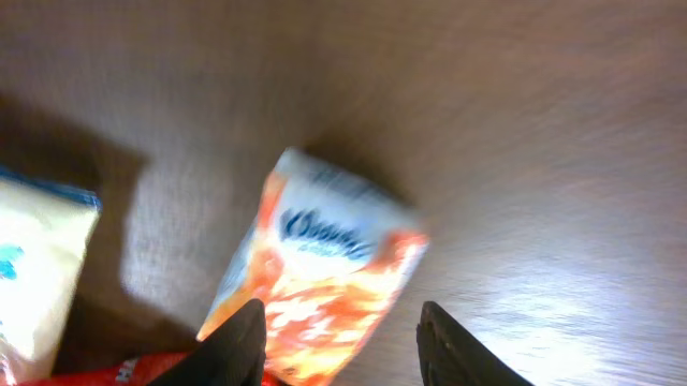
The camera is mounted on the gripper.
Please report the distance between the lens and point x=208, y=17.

0.117 m

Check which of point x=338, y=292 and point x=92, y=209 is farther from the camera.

point x=92, y=209

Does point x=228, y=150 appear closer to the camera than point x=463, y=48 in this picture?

no

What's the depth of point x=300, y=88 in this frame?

0.119 m

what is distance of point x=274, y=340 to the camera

0.119 m

